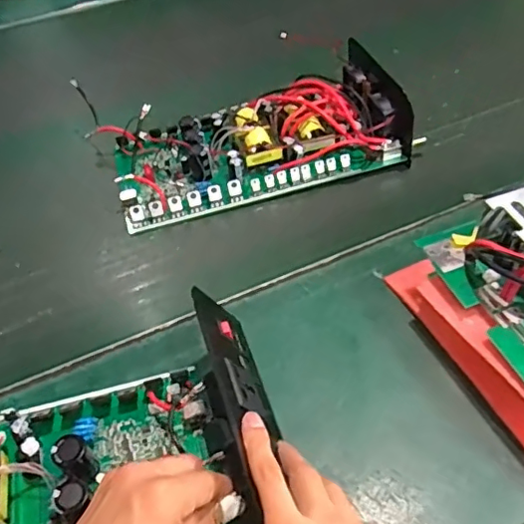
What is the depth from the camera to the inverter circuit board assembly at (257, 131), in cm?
68.8
